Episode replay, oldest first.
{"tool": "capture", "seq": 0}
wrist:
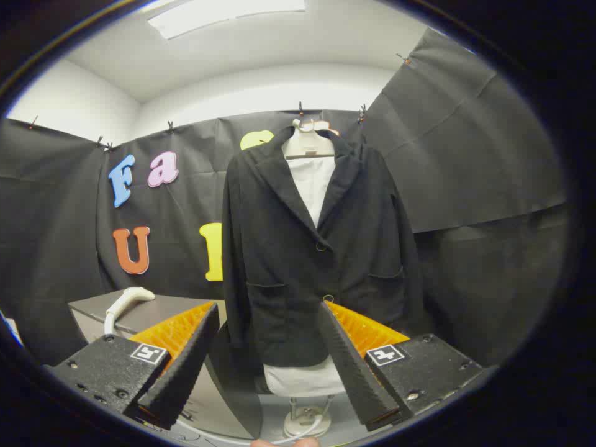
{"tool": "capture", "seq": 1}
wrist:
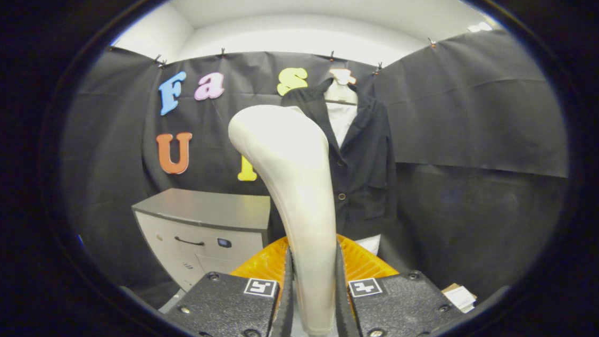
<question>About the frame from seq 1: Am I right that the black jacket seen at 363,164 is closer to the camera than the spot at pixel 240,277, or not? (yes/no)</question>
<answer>No</answer>
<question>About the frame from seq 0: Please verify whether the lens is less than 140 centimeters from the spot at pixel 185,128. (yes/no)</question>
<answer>Yes</answer>
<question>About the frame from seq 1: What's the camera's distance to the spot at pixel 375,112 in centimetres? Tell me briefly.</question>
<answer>The depth is 49 centimeters.</answer>
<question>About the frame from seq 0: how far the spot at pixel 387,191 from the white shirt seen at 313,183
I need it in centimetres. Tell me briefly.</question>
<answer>About 18 centimeters apart.</answer>
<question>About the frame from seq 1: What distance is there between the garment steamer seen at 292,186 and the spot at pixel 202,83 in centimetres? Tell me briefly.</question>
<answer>Around 106 centimeters, point to point.</answer>
